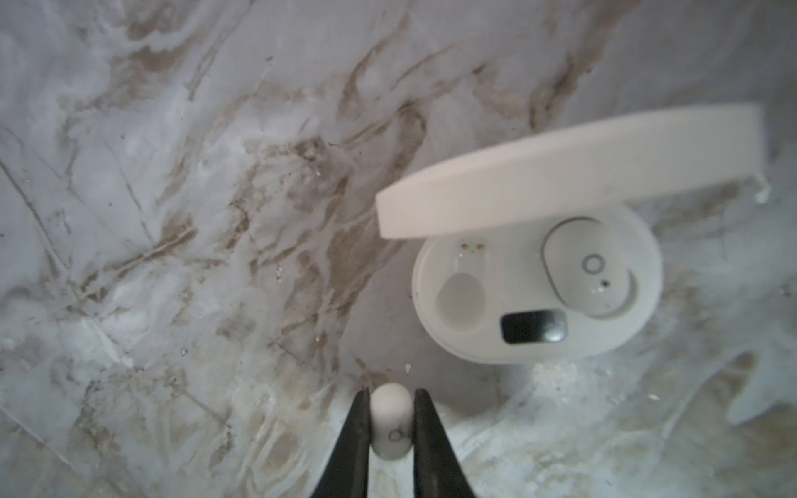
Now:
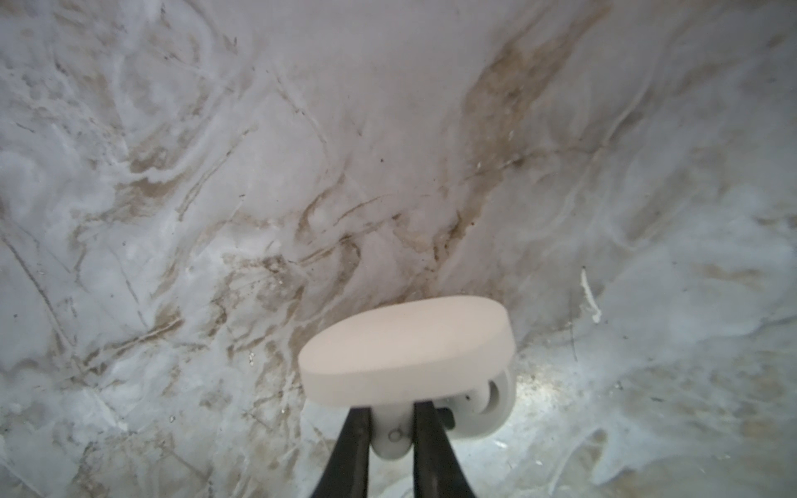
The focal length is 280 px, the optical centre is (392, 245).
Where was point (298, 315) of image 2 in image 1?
[340, 216]
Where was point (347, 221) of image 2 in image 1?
[410, 82]
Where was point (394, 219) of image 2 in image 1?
[475, 74]
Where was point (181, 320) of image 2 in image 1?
[193, 230]
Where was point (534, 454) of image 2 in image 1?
[648, 386]
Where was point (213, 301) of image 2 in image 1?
[232, 204]
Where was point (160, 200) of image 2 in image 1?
[166, 75]
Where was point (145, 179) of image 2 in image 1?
[146, 48]
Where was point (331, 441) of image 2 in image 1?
[376, 376]
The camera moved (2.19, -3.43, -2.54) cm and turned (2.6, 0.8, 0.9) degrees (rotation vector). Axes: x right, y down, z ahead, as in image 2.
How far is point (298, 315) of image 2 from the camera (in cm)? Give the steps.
Same point in image 1: (340, 216)
Lens distortion: small
Corrected for the turn = (340, 216) rotated by (-2.6, -0.8, -0.9) degrees = (336, 230)
Shift in y = 230 - 315 = -85 px
Pixels from centre = 230 - 245 = -15 px
Depth = (focal length × move down - pixels from centre × move ahead) / shift = (280 × (-3.43) - (-15) × (-2.54)) / (-85) = (-960.4 - 38.1) / (-85) = -998.5 / (-85) = 11.7 cm
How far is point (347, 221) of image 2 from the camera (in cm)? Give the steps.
Same point in image 1: (410, 82)
Lens distortion: small, but non-square pixels can throw off triangulation
Estimated depth ≈ 11.4 cm
